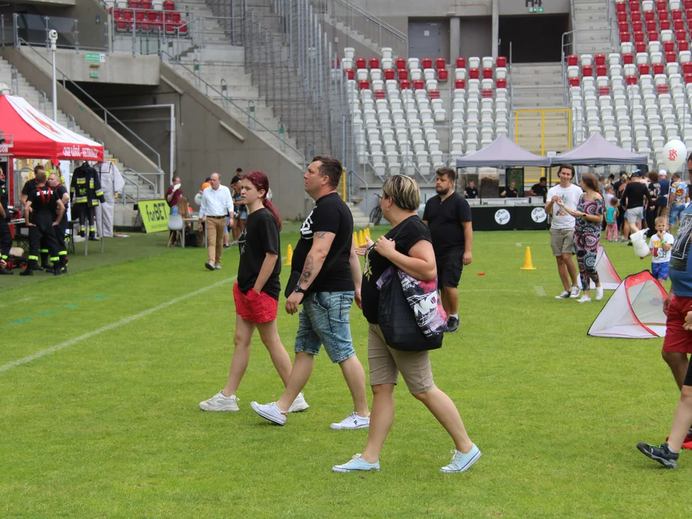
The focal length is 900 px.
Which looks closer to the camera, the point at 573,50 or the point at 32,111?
the point at 32,111

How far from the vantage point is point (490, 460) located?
5331mm

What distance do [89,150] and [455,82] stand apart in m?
21.3

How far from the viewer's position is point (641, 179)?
77.7ft

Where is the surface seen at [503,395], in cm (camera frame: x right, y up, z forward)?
(122, -106, 699)

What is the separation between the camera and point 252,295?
632cm

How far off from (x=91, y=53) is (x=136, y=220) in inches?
294

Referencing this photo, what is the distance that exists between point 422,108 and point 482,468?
2988 centimetres

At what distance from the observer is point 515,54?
44.2m

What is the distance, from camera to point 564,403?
674 centimetres

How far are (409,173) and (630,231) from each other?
10.2m

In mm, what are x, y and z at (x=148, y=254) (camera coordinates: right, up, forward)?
(-4294, 118, 19480)

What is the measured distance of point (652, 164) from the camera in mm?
30750

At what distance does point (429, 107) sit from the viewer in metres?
34.7

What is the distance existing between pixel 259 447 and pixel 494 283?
9297 mm

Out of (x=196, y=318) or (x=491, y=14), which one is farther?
(x=491, y=14)

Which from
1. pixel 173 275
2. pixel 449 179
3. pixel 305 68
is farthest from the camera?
pixel 305 68

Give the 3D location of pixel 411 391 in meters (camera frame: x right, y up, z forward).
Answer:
(0.36, -0.73, 4.98)

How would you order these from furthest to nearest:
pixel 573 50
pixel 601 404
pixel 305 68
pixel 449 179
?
pixel 573 50 > pixel 305 68 > pixel 449 179 > pixel 601 404

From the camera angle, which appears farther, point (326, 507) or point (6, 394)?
point (6, 394)

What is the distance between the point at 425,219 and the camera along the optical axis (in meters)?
9.72

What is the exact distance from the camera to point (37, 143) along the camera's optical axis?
16.7 metres

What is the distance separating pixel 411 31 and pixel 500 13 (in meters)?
4.22
